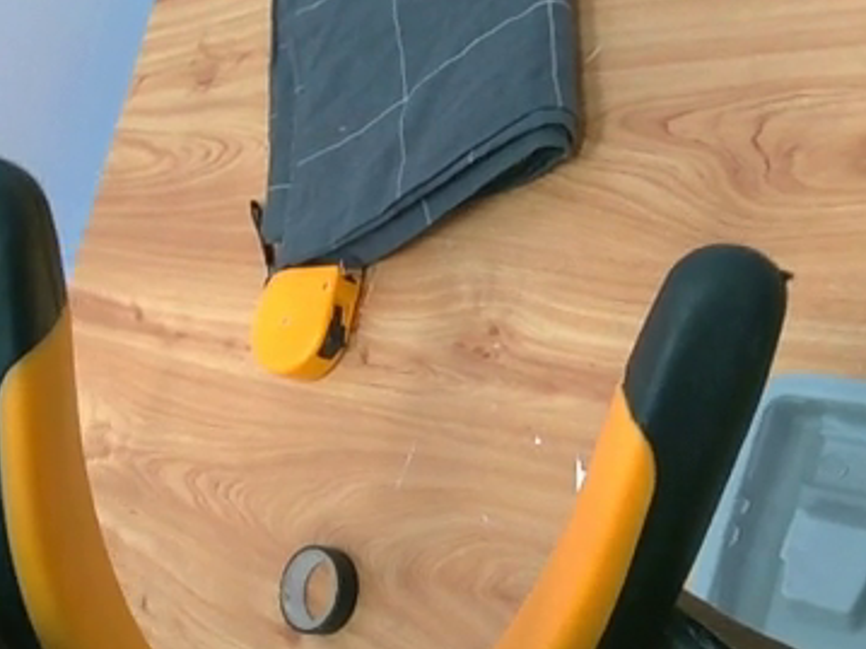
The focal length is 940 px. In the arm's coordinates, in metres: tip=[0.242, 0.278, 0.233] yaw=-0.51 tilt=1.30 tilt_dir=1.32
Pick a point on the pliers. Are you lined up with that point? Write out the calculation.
Pliers: pixel (63, 512)
Going straight down, the gripper lands at: (316, 578)
Gap right in the image ≈ 0.010 m (measured in the arm's xy plane; from this camera angle, the point appears left of the landing spot)
Gap up in the image ≈ -0.001 m
Image right, in the arm's axes = (cos(yaw), sin(yaw)) = (cos(-0.51), sin(-0.51)) = (0.873, -0.488)
Image up, in the arm's axes = (-sin(yaw), cos(yaw)) = (0.488, 0.873)
Move = gap right * image right + gap up * image up = 0.010 * (0.873, -0.488) + (-0.001) * (0.488, 0.873) = (0.008, -0.006) m
New position = tip + move = (0.242, 0.278) + (0.008, -0.006) = (0.250, 0.272) m
Distance to move = sqrt(0.008^2 + (-0.006)^2) = 0.010 m
Lined up (within 0.02 m)? 0.010 < 0.02, so yes
